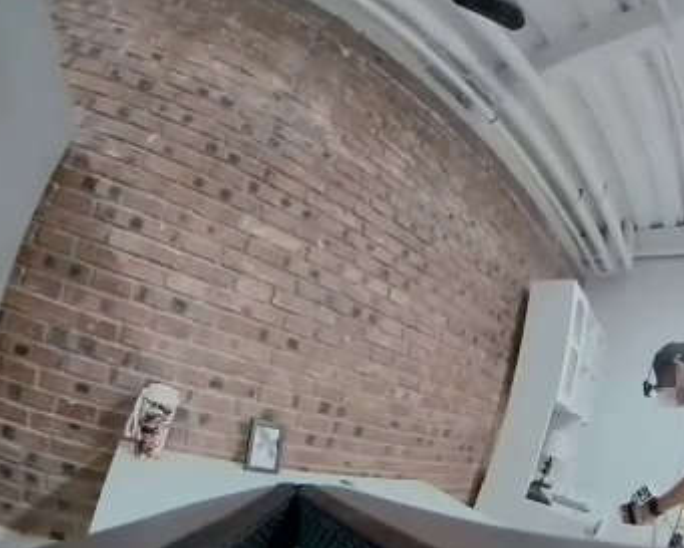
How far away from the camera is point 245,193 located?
0.867 metres

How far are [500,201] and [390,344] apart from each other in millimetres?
1106

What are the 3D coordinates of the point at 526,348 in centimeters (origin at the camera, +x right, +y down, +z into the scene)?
(99.7, 35.4, 151.3)

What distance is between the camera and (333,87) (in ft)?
3.620

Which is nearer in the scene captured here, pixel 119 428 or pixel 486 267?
pixel 119 428

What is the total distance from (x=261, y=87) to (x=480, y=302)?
1.271m

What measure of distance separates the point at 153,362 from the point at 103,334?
149mm

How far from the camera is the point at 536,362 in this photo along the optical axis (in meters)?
1.438

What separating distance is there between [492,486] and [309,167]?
1.686 meters

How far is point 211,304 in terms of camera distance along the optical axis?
774mm

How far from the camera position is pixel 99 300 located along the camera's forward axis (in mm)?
615

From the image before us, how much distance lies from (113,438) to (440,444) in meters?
1.287

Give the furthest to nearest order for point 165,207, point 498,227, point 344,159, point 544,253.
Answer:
point 544,253 → point 498,227 → point 344,159 → point 165,207

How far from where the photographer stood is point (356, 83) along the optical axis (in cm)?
116.8

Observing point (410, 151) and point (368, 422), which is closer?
point (368, 422)

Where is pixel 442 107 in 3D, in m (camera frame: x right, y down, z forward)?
(0.499, -0.825, 1.466)

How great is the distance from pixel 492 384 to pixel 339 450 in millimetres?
961

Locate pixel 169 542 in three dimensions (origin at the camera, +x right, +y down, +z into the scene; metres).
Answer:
(-0.042, 0.066, 0.049)

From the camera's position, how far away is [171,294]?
719mm

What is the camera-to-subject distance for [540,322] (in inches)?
59.81

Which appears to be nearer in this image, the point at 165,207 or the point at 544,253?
the point at 165,207

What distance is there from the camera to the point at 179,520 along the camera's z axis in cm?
6.1

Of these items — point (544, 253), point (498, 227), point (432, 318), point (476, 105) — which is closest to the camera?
point (432, 318)
